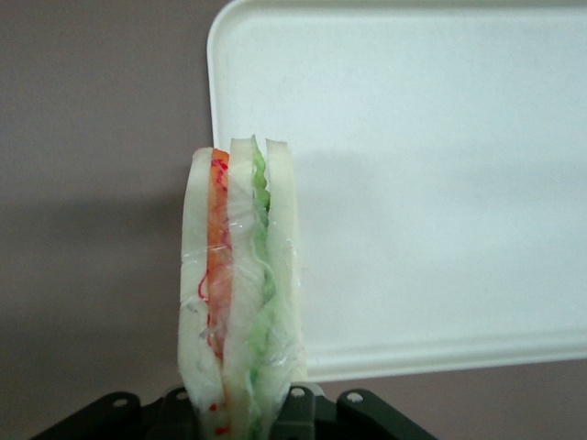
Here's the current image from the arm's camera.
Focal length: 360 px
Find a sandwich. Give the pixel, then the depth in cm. 240,293, 12.8 cm
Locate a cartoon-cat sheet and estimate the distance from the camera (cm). No cartoon-cat sheet in view, so I can't say.
